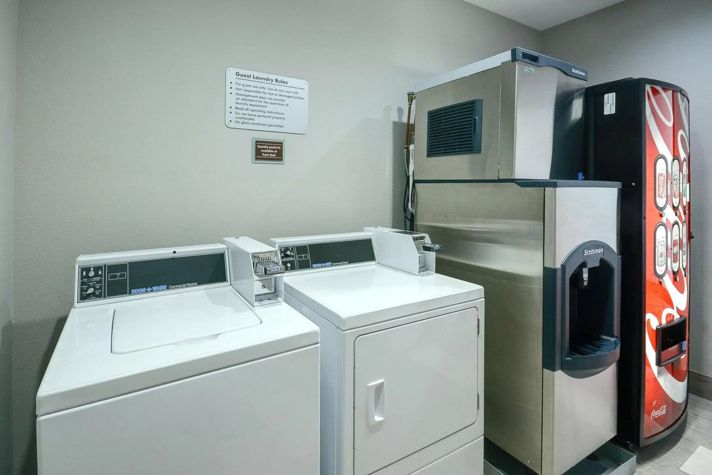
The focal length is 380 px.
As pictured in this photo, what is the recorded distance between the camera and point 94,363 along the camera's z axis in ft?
2.88

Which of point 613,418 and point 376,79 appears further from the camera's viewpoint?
point 376,79

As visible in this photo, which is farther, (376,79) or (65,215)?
(376,79)

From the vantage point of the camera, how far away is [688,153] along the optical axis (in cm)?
203

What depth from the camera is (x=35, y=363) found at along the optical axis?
1.48 m

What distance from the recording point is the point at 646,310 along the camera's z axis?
1835mm

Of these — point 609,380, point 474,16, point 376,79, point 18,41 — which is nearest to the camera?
point 18,41

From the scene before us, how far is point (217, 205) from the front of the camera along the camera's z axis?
5.84 ft

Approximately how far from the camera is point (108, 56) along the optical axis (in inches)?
59.6

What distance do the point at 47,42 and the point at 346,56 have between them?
1322 mm

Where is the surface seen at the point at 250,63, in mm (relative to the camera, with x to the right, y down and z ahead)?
(-503, -830, 1804)

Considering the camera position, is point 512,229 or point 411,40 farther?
point 411,40

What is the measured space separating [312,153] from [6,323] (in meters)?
1.43

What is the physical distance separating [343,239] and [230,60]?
38.9 inches

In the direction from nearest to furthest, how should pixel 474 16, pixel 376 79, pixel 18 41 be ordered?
pixel 18 41, pixel 376 79, pixel 474 16

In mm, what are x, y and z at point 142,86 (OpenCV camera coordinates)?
(-894, -631, 1581)

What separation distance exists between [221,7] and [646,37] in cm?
266

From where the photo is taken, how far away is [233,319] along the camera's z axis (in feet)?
3.80

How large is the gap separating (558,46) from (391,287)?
2695mm

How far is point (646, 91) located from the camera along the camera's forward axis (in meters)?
1.79

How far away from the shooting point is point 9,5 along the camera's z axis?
1.28m

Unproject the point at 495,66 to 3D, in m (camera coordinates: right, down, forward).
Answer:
(0.61, -0.75, 1.67)

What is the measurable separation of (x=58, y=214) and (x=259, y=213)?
2.61ft
